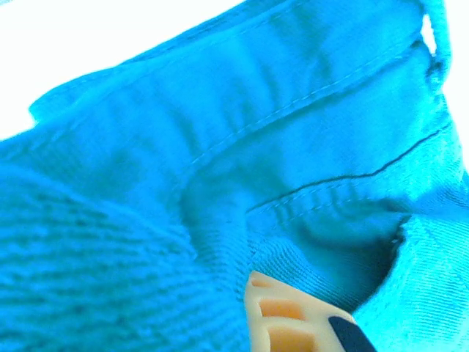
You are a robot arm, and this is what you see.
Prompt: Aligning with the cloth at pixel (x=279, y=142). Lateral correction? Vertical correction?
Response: right by 2.1 cm; up by 2.9 cm

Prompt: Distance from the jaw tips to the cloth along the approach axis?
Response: approximately 5.7 cm

